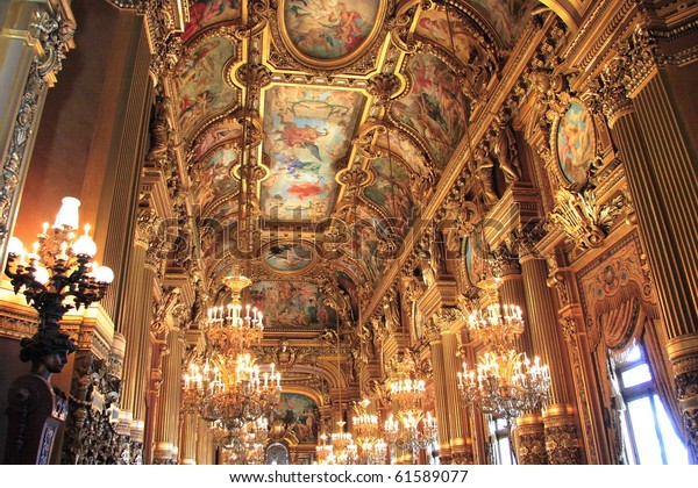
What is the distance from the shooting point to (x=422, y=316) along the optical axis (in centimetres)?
1514

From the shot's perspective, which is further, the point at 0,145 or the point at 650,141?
the point at 650,141

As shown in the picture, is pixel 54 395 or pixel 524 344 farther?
pixel 524 344

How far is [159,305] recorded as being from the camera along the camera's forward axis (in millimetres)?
11867

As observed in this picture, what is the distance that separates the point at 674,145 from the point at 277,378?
6512 mm

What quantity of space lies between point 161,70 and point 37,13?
3292mm

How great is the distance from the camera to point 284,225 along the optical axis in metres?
19.7

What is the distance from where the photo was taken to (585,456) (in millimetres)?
7973

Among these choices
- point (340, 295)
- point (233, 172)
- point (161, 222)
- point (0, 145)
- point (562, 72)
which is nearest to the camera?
point (0, 145)

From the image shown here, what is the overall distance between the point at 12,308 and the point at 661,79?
640 cm

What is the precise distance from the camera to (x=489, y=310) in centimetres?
812

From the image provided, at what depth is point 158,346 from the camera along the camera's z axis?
12.2 m

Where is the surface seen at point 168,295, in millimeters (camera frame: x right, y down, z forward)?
(-3812, 1091, 12383)

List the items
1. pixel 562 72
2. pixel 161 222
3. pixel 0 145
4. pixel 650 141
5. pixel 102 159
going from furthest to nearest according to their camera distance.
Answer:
pixel 161 222 > pixel 562 72 > pixel 650 141 > pixel 102 159 > pixel 0 145

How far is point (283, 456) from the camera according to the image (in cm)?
3008

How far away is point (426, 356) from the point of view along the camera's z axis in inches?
599

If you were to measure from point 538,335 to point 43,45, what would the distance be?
747 cm

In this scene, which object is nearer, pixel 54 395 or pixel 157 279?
pixel 54 395

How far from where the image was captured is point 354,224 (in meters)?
19.2

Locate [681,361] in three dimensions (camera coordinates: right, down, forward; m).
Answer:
(3.05, 1.08, 5.39)

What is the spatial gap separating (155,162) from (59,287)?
5358mm

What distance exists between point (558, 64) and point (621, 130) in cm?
228

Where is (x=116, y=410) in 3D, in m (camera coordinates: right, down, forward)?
(-2.26, 1.63, 5.73)
